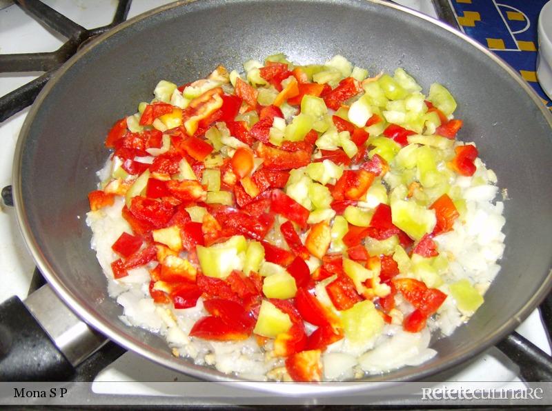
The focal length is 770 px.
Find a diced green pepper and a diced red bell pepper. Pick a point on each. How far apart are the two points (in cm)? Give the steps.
Diced green pepper: at (223, 257), depth ~ 35.0 cm
Diced red bell pepper: at (217, 329), depth ~ 33.6 cm
Offset across the image ~ 3.0 cm
Depth offset = 35.0 - 33.6 = 1.4 cm
Total distance = sqrt(offset across the image**2 + depth offset**2) = sqrt(3.0**2 + 1.4**2) = 3.3 cm
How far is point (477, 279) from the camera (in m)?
0.37
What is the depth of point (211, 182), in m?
0.38
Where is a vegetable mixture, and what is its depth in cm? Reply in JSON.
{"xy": [292, 209], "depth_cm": 37.0}
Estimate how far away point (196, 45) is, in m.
0.43
